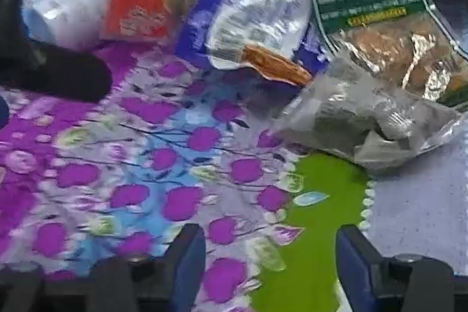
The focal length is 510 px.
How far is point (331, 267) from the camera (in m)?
0.240
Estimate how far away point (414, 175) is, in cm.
28.7
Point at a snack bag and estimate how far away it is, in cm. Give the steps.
Location: (251, 16)
Opposite edges: (195, 6), (316, 34)
Size in pixels = √((316 - 195)² + (34 - 6)²) = 124 px
True size ≈ 8.8 cm
Depth = focal length · true size / size in pixels = 510 · 8.8 / 124 = 36.2 cm
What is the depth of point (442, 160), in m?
0.293
